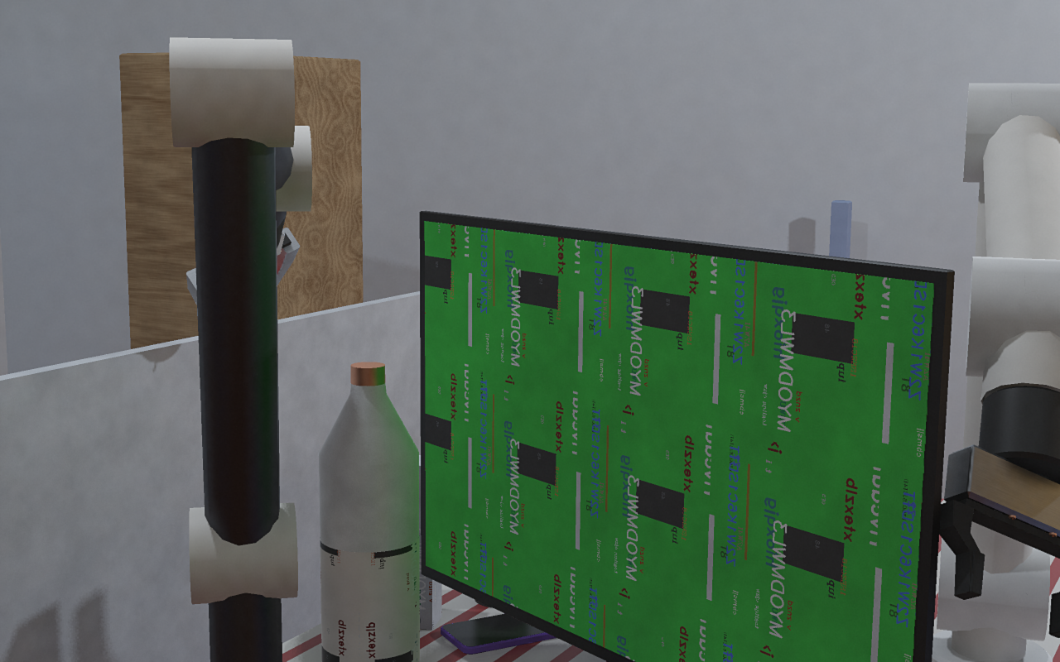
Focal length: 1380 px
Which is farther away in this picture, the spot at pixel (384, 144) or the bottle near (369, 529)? The spot at pixel (384, 144).
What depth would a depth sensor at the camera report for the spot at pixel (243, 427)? 43.3 inches.
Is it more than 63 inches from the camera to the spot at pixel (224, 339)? No.
